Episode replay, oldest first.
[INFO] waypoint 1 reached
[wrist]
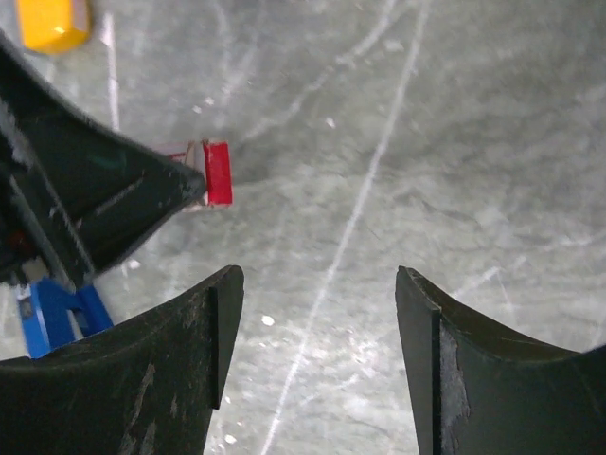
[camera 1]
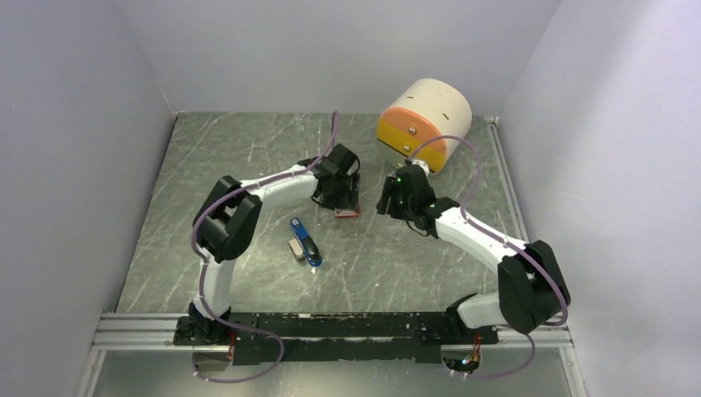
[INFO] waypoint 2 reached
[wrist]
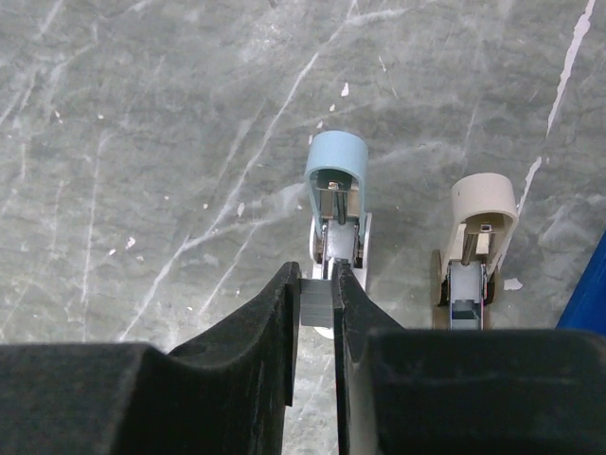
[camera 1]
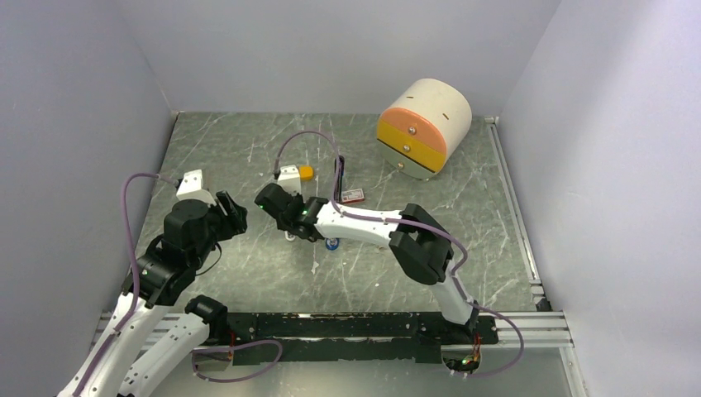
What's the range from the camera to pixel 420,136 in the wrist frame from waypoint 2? 0.202 meters
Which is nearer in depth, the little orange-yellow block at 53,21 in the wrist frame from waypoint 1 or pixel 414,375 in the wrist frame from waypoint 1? pixel 414,375 in the wrist frame from waypoint 1
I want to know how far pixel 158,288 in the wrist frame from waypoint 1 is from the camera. 0.302 meters
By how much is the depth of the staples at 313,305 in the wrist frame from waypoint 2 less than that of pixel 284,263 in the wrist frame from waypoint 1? 0.105 meters
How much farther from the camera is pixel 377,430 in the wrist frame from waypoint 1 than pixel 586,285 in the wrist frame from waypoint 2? 0.063 meters
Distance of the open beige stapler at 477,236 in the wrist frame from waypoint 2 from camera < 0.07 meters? no
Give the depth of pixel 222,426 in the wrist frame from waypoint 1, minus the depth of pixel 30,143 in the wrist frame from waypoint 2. 0.046 meters
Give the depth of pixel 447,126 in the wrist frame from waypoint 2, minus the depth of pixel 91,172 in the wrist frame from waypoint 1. 0.030 meters
